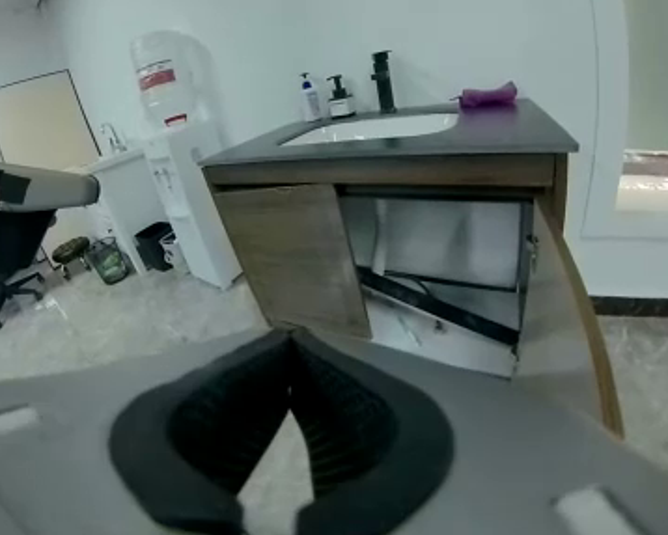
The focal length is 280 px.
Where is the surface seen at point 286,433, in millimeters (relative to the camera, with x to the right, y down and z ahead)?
(-128, 504, 823)

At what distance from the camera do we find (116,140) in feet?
5.47

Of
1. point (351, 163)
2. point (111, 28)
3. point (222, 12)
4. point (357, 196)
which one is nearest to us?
point (351, 163)

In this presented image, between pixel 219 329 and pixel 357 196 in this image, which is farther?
pixel 219 329

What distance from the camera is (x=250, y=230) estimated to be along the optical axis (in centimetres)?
72.2

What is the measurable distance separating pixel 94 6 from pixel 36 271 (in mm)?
2403

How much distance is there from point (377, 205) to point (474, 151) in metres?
0.41

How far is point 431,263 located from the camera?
3.614 feet

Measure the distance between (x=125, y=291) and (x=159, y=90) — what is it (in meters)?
1.29

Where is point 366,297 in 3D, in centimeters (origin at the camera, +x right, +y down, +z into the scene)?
(10.6, 9.8, 94.4)

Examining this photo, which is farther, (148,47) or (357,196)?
(148,47)

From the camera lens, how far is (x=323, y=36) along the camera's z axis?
2.325 ft

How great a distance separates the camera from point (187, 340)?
46.38 inches

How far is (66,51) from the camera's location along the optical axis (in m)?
1.39

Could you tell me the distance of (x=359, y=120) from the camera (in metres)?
0.76

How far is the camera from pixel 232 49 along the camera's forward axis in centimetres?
85.6

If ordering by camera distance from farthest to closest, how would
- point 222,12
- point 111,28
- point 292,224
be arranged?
point 111,28, point 222,12, point 292,224

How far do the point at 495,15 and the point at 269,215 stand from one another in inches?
31.61

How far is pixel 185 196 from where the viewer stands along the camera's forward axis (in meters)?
1.14

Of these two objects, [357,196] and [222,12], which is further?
[222,12]

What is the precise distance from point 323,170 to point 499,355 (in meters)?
0.63

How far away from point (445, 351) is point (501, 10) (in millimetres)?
915

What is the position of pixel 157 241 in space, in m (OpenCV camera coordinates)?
(-1.119, -0.122, 1.593)
